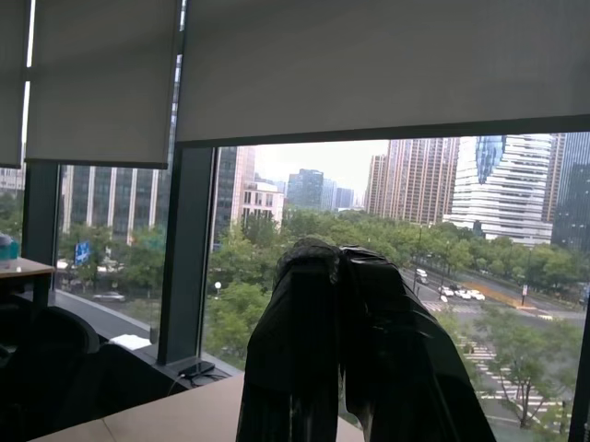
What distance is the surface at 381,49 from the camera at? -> 61.3 cm
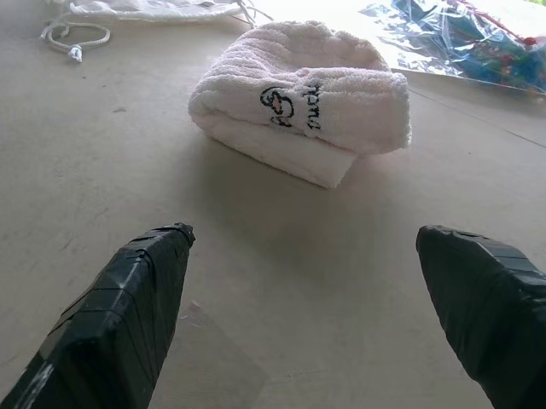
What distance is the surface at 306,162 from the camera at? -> 19.3 cm
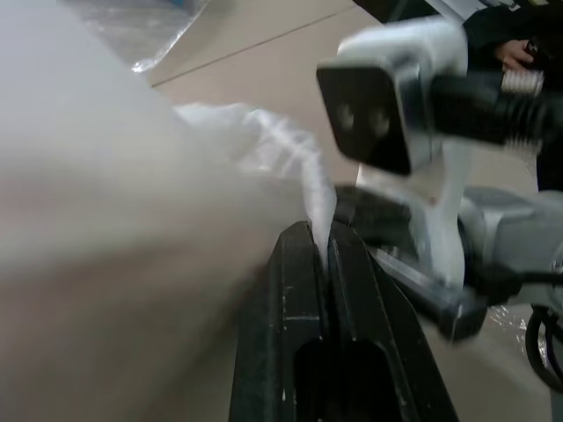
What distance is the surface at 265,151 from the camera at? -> 12.1 cm
